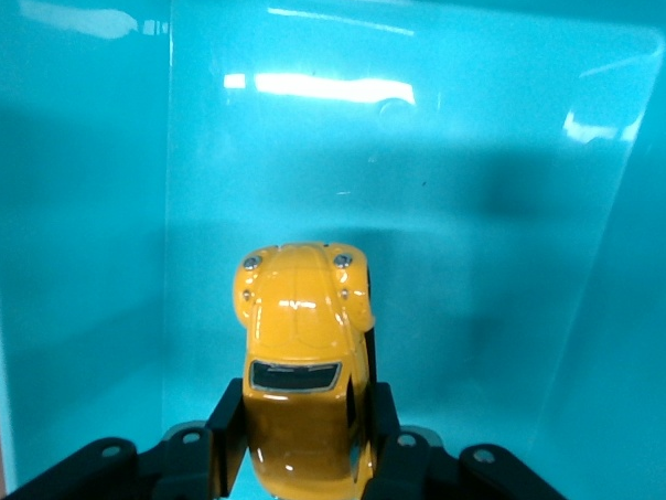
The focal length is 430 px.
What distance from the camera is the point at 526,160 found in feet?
0.66

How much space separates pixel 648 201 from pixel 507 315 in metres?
0.08

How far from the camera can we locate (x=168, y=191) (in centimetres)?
22.6

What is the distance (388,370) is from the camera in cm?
24.0

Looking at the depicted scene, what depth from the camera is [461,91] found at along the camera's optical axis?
0.649 ft

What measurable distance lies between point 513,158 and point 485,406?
0.446 ft

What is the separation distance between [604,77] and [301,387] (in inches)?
7.24

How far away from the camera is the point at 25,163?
138 mm

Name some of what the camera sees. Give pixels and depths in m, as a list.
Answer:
- yellow beetle car (302,370): 0.131 m

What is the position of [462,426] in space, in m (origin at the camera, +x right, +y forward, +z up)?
(0.074, 0.241, -0.101)

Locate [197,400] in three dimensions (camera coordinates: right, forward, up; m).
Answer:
(-0.083, 0.259, -0.092)

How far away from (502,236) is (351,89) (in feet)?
0.34

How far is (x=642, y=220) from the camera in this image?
182 mm

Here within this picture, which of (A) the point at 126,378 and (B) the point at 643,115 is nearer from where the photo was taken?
(B) the point at 643,115

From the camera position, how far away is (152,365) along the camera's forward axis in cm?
23.7

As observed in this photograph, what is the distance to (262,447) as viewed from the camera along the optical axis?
0.13m

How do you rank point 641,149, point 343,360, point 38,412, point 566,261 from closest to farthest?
point 343,360 → point 38,412 → point 641,149 → point 566,261

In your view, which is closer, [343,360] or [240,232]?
[343,360]
